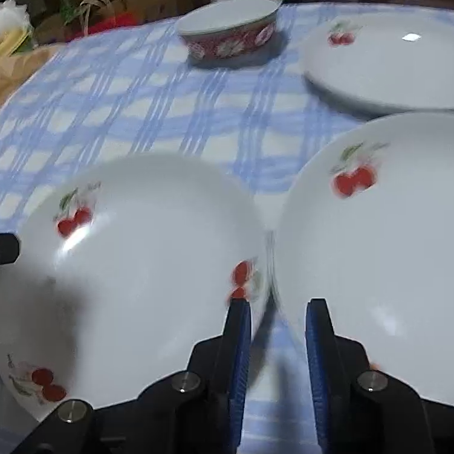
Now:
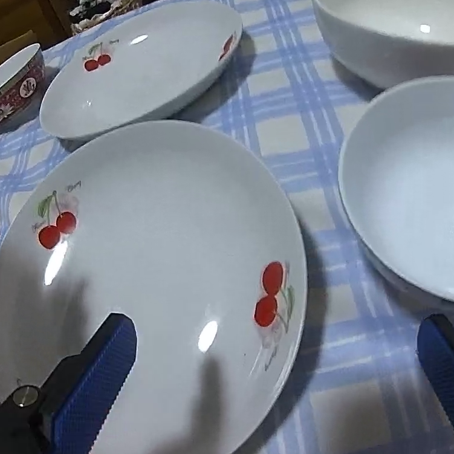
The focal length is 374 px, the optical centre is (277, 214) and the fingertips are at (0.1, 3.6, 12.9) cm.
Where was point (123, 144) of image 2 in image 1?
[439, 128]
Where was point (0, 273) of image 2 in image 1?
[295, 201]
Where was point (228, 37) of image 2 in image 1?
out of view
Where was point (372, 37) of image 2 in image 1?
out of view
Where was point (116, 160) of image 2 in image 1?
[428, 138]
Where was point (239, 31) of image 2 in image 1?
out of view
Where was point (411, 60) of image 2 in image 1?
out of view
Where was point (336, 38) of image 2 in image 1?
out of view
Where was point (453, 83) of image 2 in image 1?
out of view
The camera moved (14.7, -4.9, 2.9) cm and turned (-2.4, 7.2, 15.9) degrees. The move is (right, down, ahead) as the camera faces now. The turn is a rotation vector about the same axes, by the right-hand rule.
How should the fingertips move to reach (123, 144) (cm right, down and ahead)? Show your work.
Match in image 1: (439, 128)
Lens distortion: too large to triangulate
Depth ~ 20.1 cm
Right of the camera ~ -8.9 cm
Down from the camera ~ -4.1 cm
From the fingertips = (right, down, depth) - fingertips = (-8.9, -4.1, 20.1) - (0.1, 3.6, 12.9) = (-9.0, -7.7, 7.2) cm
Between the fingers? no
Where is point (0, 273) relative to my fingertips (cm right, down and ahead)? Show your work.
Match in image 1: (295, 201)
Lens distortion: too large to triangulate
Depth ~ 17.7 cm
Right of the camera ~ -16.7 cm
Down from the camera ~ 3.6 cm
From the fingertips = (right, down, depth) - fingertips = (-16.7, 3.6, 17.7) - (0.1, 3.6, 12.9) = (-16.8, 0.0, 4.8) cm
Between the fingers? no
